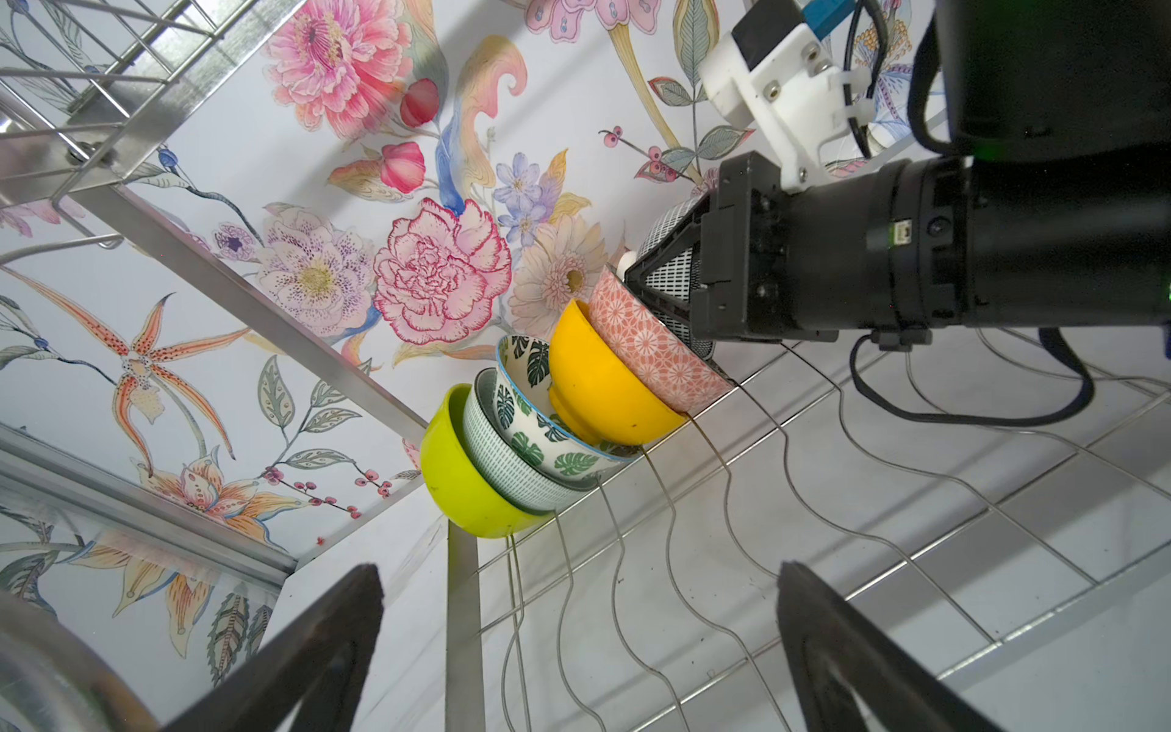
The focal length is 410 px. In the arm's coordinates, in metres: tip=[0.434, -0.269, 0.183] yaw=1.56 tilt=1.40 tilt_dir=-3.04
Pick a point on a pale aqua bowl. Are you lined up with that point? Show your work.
Pale aqua bowl: at (501, 456)
Going straight down, the gripper lands: below the picture
Error right in the picture ≈ -0.092 m
Error up in the picture ≈ 0.119 m
Picture right, in the arm's axes = (cos(yaw), sin(yaw)) = (cos(1.56), sin(1.56)) = (0.011, 1.000)
Picture up, in the arm's axes = (-sin(yaw), cos(yaw)) = (-1.000, 0.011)
Move = error right * picture right + error up * picture up = -0.092 * (0.011, 1.000) + 0.119 * (-1.000, 0.011) = (-0.120, -0.091) m
Target = tip + move = (0.434, -0.269) + (-0.120, -0.091) = (0.314, -0.360) m
Distance to move = sqrt((-0.120)^2 + (-0.091)^2) = 0.151 m
Lined up (within 0.02 m)? 0.151 >= 0.02, so no
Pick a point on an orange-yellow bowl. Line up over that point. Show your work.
Orange-yellow bowl: at (602, 386)
Going straight down, the gripper lands: below the picture
Error right in the picture ≈ -0.021 m
Error up in the picture ≈ 0.139 m
Picture right, in the arm's axes = (cos(yaw), sin(yaw)) = (cos(1.56), sin(1.56)) = (0.011, 1.000)
Picture up, in the arm's axes = (-sin(yaw), cos(yaw)) = (-1.000, 0.011)
Move = error right * picture right + error up * picture up = -0.021 * (0.011, 1.000) + 0.139 * (-1.000, 0.011) = (-0.139, -0.019) m
Target = tip + move = (0.434, -0.269) + (-0.139, -0.019) = (0.295, -0.288) m
Distance to move = sqrt((-0.139)^2 + (-0.019)^2) = 0.140 m
Lined up before the move (within 0.02 m)? 0.140 >= 0.02, so no
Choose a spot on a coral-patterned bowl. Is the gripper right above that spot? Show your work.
Coral-patterned bowl: at (659, 354)
Going straight down, the gripper lands: below the picture
Error right in the picture ≈ 0.016 m
Error up in the picture ≈ 0.141 m
Picture right, in the arm's axes = (cos(yaw), sin(yaw)) = (cos(1.56), sin(1.56)) = (0.011, 1.000)
Picture up, in the arm's axes = (-sin(yaw), cos(yaw)) = (-1.000, 0.011)
Move = error right * picture right + error up * picture up = 0.016 * (0.011, 1.000) + 0.141 * (-1.000, 0.011) = (-0.141, 0.018) m
Target = tip + move = (0.434, -0.269) + (-0.141, 0.018) = (0.293, -0.251) m
Distance to move = sqrt((-0.141)^2 + 0.018^2) = 0.142 m
Lined up (within 0.02 m)? 0.142 >= 0.02, so no
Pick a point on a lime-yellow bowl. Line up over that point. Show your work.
Lime-yellow bowl: at (468, 488)
Going straight down, the gripper lands: below the picture
Error right in the picture ≈ -0.118 m
Error up in the picture ≈ 0.110 m
Picture right, in the arm's axes = (cos(yaw), sin(yaw)) = (cos(1.56), sin(1.56)) = (0.011, 1.000)
Picture up, in the arm's axes = (-sin(yaw), cos(yaw)) = (-1.000, 0.011)
Move = error right * picture right + error up * picture up = -0.118 * (0.011, 1.000) + 0.110 * (-1.000, 0.011) = (-0.111, -0.117) m
Target = tip + move = (0.434, -0.269) + (-0.111, -0.117) = (0.323, -0.386) m
Distance to move = sqrt((-0.111)^2 + (-0.117)^2) = 0.161 m
Lined up before the move (within 0.02 m)? 0.161 >= 0.02, so no
